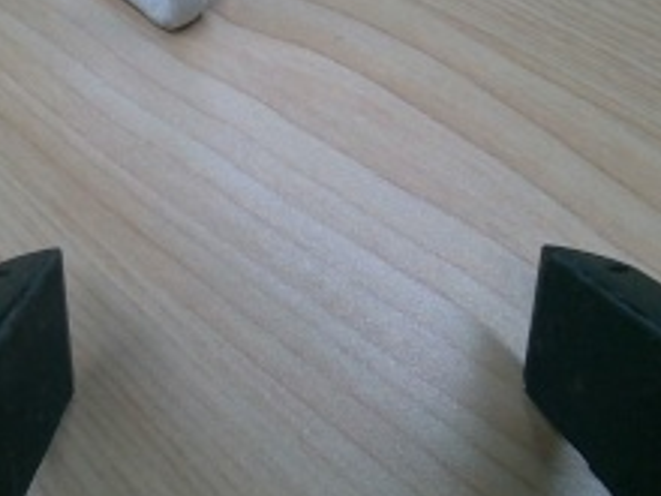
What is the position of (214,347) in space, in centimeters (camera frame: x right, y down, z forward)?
(-1.9, 1.6, 10.5)

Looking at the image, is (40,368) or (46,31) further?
(46,31)

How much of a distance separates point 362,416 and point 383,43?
0.081 m

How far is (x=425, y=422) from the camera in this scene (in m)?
0.103

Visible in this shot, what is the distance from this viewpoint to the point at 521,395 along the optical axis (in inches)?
4.22

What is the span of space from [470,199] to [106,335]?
69mm

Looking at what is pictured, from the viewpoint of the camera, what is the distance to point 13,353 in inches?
2.71

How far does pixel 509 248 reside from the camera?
0.120m

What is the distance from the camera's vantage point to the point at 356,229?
119mm

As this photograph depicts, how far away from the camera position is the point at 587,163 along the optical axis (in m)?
0.132

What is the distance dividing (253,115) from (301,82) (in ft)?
0.043

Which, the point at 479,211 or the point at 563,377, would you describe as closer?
the point at 563,377

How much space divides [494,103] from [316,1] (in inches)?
1.80

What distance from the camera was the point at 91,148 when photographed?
0.121 m

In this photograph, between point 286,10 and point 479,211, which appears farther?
point 286,10

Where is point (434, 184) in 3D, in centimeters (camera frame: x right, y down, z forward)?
(1.9, -1.2, 12.5)

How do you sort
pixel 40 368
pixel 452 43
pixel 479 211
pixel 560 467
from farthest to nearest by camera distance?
pixel 452 43 > pixel 479 211 > pixel 560 467 > pixel 40 368

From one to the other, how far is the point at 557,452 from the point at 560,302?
3.2 cm

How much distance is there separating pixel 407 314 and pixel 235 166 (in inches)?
1.64

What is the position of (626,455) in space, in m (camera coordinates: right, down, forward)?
(0.031, 0.022, 0.074)

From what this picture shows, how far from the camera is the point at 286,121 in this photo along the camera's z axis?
0.129 metres

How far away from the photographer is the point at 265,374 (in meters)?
0.103

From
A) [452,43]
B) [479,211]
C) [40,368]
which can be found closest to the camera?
[40,368]
